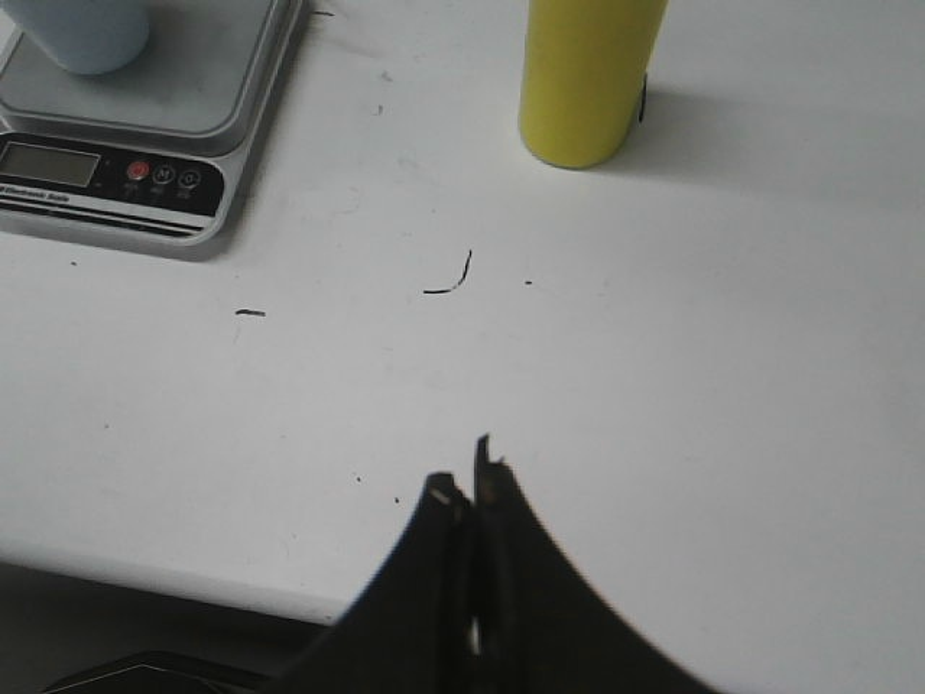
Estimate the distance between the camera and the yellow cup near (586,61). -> About 33.0 centimeters
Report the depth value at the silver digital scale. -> About 39.5 centimeters
